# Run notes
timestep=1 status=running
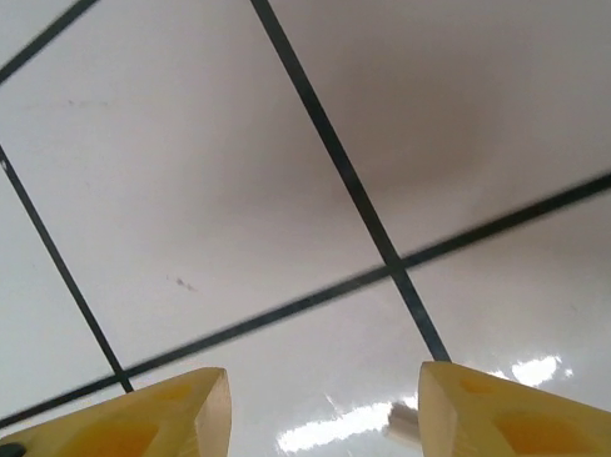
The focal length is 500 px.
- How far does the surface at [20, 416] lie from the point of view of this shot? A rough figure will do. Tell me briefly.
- Estimated at 19 centimetres.
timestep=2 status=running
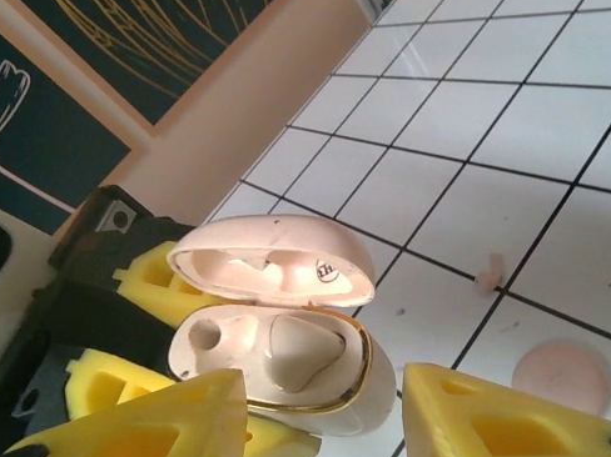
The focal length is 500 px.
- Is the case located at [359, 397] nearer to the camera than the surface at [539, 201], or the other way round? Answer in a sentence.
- The case located at [359, 397] is closer to the camera.
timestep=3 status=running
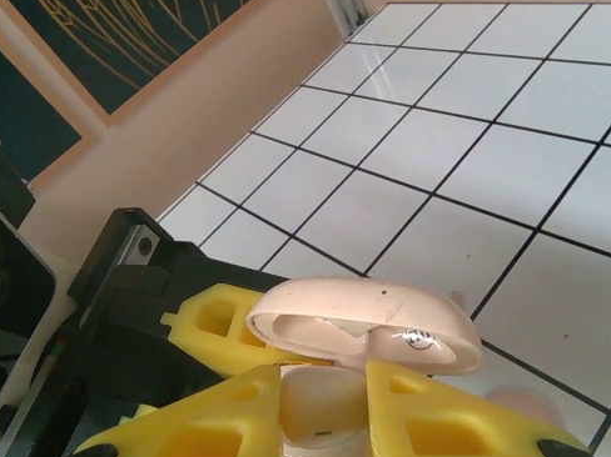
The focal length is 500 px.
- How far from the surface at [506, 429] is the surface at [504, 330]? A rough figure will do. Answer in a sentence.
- The distance is about 29 centimetres.
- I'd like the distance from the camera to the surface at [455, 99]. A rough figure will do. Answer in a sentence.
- It's about 52 centimetres away.
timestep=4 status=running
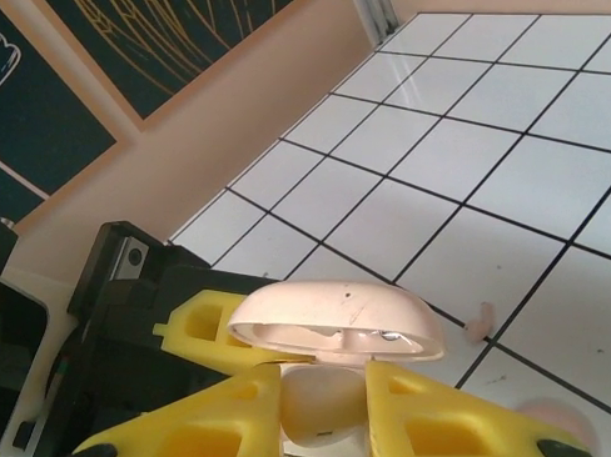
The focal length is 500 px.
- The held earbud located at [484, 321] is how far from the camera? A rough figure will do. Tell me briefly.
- Roughly 36 centimetres from the viewpoint.
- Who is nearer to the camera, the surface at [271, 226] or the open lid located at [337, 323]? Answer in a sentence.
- The closer one is the open lid located at [337, 323].
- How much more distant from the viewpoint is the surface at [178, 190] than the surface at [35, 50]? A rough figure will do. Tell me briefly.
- About 15 centimetres further away.
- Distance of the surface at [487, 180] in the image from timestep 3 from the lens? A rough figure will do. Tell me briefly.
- Estimated at 43 centimetres.
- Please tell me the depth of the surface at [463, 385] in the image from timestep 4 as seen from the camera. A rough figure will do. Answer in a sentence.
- That's 34 centimetres.
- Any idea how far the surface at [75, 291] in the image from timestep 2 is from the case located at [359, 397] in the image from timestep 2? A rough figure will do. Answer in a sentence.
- My estimate is 10 centimetres.
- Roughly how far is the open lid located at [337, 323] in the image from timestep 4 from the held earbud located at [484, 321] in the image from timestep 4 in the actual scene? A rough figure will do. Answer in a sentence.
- That's roughly 28 centimetres.
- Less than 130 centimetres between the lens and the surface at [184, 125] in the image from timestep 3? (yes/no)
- yes
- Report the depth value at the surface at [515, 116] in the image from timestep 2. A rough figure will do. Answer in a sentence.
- The surface at [515, 116] in the image from timestep 2 sits about 44 centimetres away.
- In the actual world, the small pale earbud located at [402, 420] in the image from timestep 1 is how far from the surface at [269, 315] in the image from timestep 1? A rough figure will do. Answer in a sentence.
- The distance is about 4 centimetres.
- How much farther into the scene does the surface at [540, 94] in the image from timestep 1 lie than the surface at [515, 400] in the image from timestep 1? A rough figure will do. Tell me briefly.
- 3 centimetres, approximately.
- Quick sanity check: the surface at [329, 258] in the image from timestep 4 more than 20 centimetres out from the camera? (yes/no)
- yes
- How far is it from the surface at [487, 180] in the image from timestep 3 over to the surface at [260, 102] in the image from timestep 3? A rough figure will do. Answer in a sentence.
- It's about 42 centimetres.
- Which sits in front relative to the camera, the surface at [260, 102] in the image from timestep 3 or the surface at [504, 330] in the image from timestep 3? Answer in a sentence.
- That's the surface at [504, 330] in the image from timestep 3.
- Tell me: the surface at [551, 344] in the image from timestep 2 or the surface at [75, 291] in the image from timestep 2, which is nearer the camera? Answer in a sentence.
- That's the surface at [75, 291] in the image from timestep 2.
